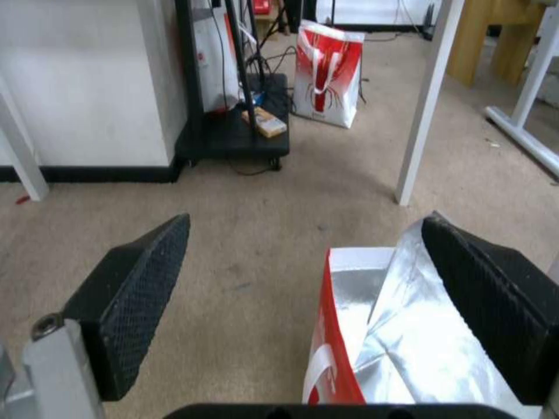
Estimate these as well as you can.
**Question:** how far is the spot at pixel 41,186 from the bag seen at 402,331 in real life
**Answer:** approx 44.3 inches

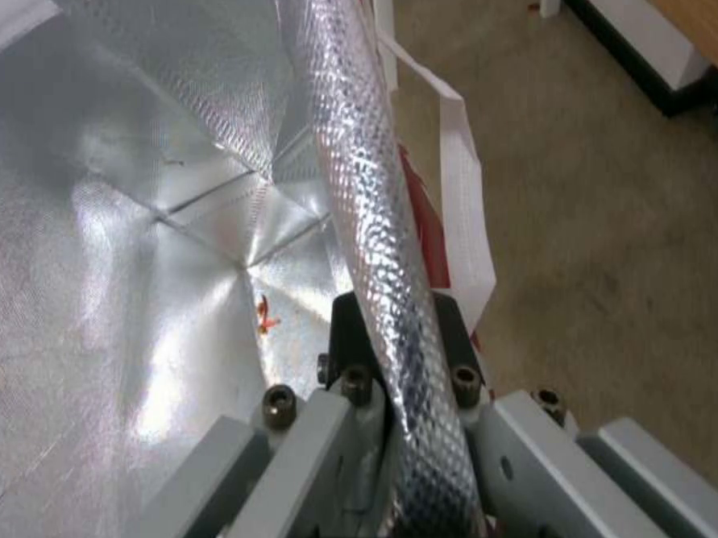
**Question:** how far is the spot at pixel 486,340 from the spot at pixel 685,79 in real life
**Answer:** approx 26.9 inches

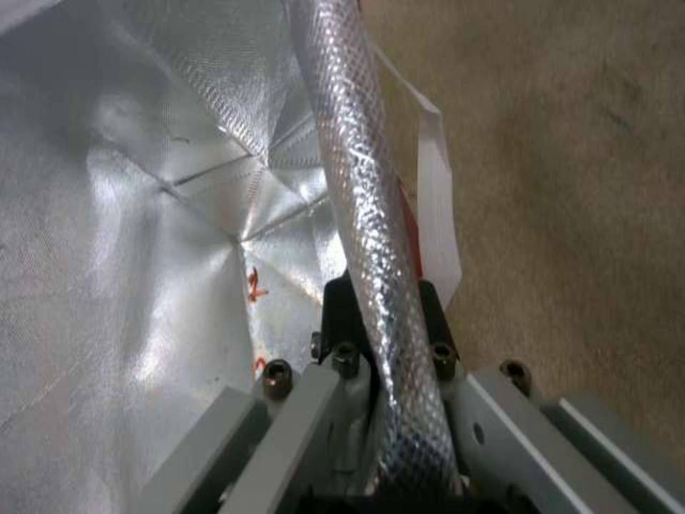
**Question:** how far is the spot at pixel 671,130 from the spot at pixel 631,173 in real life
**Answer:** approx 3.4 inches

